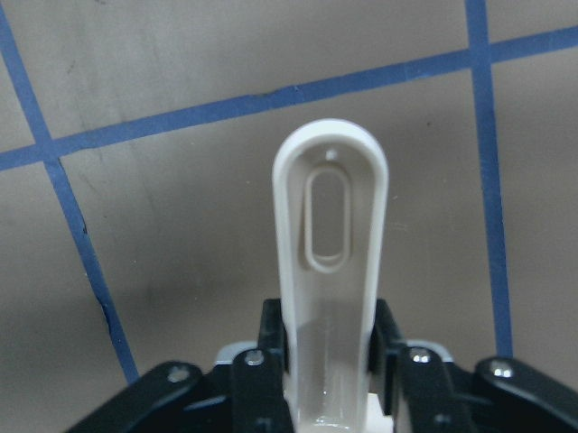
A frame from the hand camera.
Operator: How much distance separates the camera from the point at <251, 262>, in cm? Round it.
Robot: 25 centimeters
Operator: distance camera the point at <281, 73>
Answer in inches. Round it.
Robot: 9 inches
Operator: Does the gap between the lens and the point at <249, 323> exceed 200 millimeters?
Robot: yes
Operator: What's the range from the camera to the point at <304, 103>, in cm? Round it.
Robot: 22 centimeters
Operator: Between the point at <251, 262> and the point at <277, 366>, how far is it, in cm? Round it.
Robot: 15 centimeters
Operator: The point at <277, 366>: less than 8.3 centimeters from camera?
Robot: no
